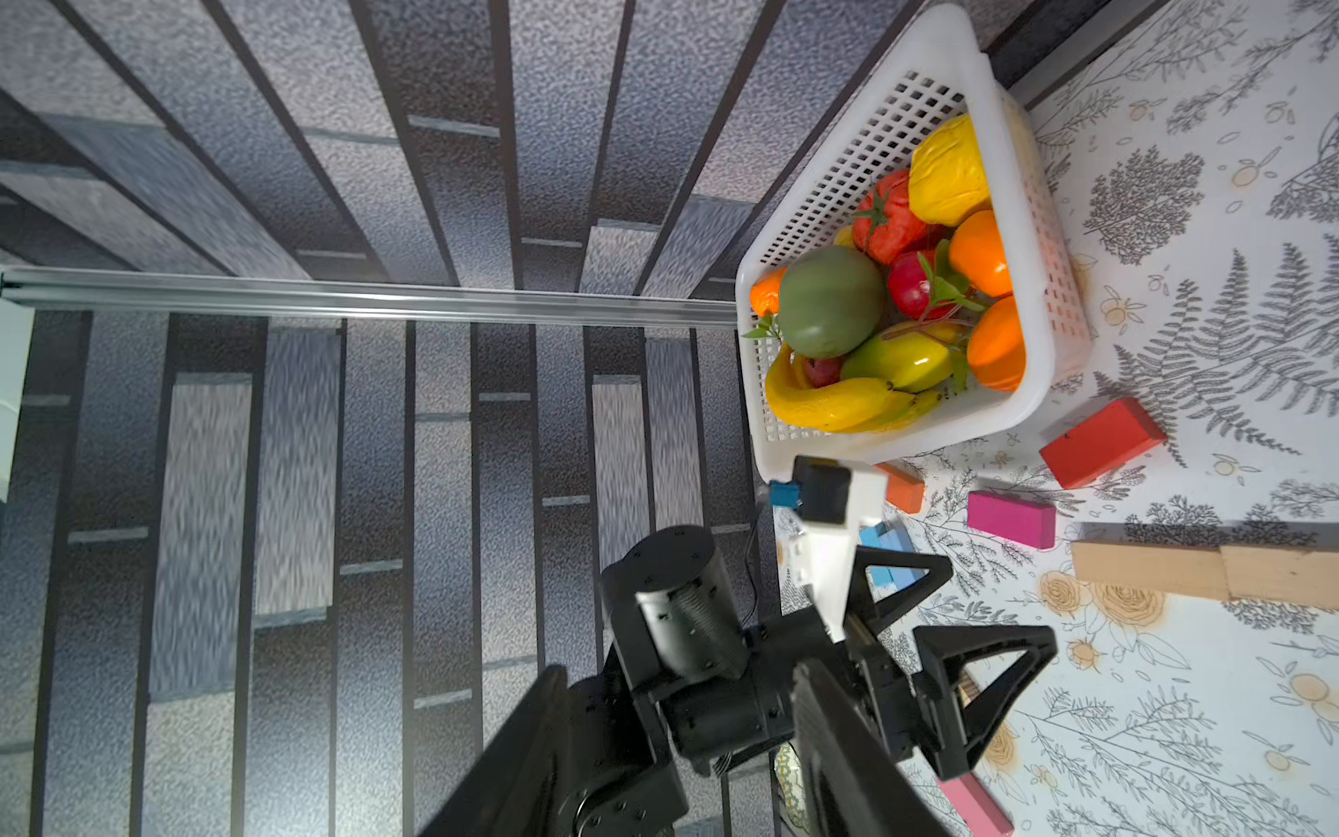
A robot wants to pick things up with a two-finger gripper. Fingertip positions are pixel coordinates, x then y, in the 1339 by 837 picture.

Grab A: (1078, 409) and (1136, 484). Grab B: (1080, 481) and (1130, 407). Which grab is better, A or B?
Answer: A

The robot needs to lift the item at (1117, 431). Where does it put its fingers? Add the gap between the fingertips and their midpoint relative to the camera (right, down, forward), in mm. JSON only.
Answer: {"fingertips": [[1077, 411], [1131, 484]], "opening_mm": 53, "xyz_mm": [281, 15, 308]}

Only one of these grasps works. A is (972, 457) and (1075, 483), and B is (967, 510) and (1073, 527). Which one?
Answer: B

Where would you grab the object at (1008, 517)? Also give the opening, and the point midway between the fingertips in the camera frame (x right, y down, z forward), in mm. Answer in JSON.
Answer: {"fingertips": [[1010, 548], [1013, 481]], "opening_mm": 50, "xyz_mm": [264, 69, 369]}

